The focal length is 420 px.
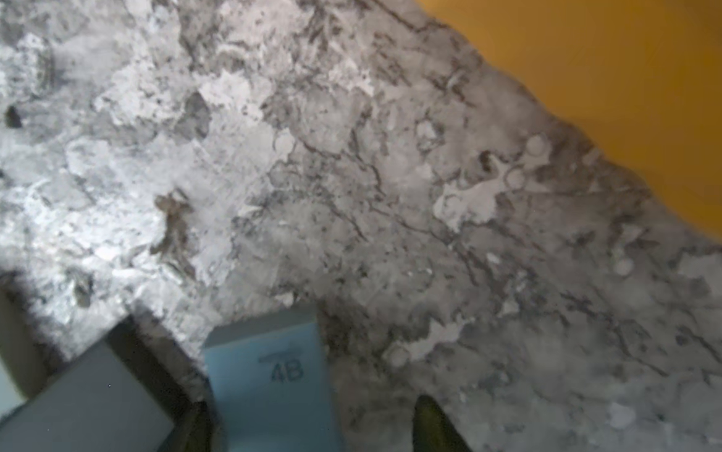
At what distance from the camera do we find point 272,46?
0.278 ft

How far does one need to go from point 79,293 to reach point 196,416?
0.04m

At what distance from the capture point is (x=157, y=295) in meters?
0.09

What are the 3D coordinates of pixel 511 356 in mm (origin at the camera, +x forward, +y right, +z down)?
(106, 35, 28)

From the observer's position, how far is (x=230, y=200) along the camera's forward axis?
0.294 ft

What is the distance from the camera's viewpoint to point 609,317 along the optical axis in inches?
4.25

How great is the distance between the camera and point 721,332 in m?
0.11

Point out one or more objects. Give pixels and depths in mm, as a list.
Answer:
- worktop [569, 406]: 111 mm

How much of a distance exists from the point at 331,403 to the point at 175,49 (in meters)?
0.08

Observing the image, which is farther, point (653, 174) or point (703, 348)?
point (703, 348)

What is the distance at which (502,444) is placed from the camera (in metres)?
0.11

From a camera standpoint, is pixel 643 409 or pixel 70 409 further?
pixel 643 409

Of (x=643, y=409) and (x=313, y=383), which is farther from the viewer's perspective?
(x=643, y=409)

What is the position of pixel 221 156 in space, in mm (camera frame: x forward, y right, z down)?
(88, -31, -14)

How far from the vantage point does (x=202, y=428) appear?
8.7 cm

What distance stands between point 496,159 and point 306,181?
0.04m

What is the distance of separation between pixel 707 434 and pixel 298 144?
0.12 m

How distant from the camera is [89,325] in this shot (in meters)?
0.09
